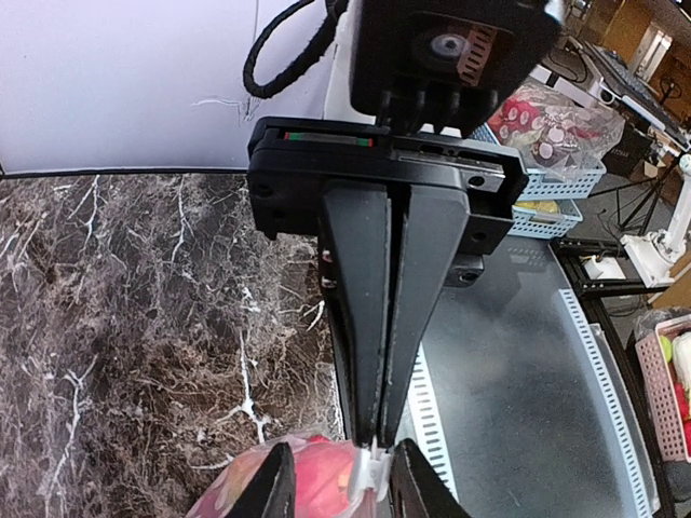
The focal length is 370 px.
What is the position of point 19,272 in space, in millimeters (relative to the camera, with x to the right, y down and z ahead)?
(-490, 18, 427)

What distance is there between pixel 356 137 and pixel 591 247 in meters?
0.818

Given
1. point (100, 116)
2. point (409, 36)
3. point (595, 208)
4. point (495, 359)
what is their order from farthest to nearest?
point (595, 208) > point (100, 116) > point (495, 359) > point (409, 36)

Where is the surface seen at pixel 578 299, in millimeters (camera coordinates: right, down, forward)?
(481, 77, 627)

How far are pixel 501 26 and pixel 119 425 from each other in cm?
47.2

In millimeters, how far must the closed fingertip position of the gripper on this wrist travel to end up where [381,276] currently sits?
52

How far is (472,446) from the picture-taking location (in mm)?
418

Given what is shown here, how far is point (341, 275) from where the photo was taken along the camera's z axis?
0.342 ft

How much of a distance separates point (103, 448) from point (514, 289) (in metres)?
0.664

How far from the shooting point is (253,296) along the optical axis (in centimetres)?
50.0

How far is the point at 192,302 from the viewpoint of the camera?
47.3cm

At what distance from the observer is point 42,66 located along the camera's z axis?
1.483 ft

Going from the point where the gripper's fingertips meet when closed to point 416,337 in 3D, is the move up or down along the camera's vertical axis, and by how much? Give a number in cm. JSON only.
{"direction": "up", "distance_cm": 3.2}

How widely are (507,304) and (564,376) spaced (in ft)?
0.520

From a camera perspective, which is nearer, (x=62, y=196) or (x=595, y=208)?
(x=62, y=196)

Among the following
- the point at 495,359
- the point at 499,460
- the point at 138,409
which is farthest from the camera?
the point at 495,359

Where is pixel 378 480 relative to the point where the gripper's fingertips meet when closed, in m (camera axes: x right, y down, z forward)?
(0.010, 0.010, 0.002)

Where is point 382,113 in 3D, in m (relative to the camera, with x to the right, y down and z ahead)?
(0.011, -0.035, 0.084)

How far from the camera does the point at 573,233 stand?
0.717 m

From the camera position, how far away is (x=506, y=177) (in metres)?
0.126

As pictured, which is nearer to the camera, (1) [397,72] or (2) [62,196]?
(1) [397,72]

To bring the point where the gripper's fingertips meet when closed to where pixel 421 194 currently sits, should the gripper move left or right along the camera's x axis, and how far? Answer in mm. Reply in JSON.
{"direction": "right", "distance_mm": 23}

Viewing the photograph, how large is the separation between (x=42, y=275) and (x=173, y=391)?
11.20 inches

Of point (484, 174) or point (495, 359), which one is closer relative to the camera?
point (484, 174)

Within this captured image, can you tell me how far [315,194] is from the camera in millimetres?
118

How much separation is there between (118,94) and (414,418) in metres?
0.706

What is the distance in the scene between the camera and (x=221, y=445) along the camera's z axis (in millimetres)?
369
